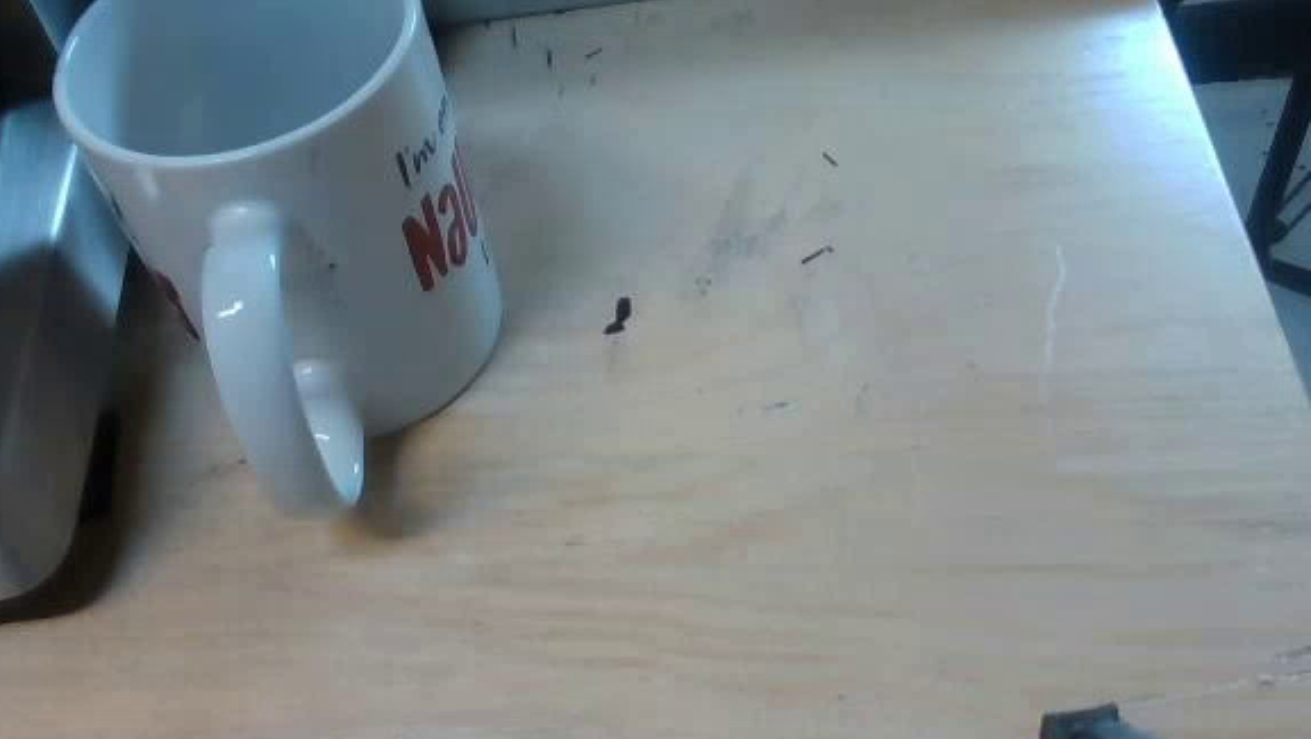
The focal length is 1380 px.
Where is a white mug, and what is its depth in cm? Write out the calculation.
Position in the image: (287, 192)
Edges: (165, 280), (453, 120)
Size in pixels = sqrt((453 - 165)^2 + (280 - 120)^2) = 329 px
Actual size: about 7.4 cm
Depth = focal length * actual size / size in pixels = 1380 * 7.4 / 329 = 31.0 cm
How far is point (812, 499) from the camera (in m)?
0.330
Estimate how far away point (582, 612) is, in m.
0.321
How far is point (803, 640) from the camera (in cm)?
31.0
